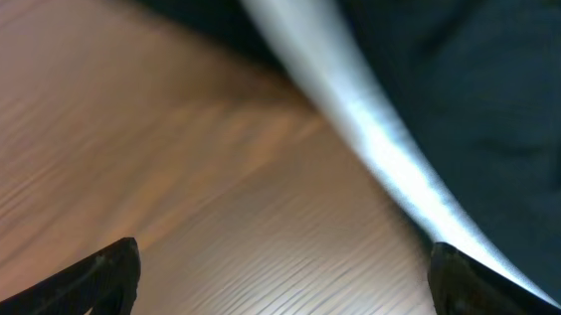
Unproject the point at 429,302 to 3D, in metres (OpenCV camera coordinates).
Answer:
(0.092, 0.090, 0.200)

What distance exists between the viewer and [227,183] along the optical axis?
215 millimetres

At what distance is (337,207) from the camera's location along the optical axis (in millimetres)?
207

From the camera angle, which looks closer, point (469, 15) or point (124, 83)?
point (469, 15)

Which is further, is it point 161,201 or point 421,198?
point 161,201

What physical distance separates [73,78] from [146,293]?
0.522ft

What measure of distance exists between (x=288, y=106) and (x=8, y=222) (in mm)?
215

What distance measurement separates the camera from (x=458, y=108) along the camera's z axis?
18.7 centimetres

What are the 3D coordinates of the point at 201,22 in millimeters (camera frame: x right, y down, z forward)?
(-54, -92, 217)

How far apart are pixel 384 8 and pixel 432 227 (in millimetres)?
133

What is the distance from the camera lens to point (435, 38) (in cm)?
19.0

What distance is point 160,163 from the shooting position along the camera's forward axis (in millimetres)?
221

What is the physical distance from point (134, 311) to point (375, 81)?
21.7cm

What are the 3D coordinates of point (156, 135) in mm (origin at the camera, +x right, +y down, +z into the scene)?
(-85, -15, 221)

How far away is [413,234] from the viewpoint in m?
0.201

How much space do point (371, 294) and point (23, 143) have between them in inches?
10.30

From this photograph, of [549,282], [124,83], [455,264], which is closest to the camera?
[455,264]

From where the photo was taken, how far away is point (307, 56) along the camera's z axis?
19.9 centimetres

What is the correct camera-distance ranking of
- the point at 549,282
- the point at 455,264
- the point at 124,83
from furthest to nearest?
the point at 124,83 > the point at 549,282 > the point at 455,264

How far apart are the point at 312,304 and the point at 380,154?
4.12 inches

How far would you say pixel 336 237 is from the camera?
207mm

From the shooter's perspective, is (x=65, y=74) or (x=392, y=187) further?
(x=65, y=74)

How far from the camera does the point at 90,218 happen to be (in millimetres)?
225
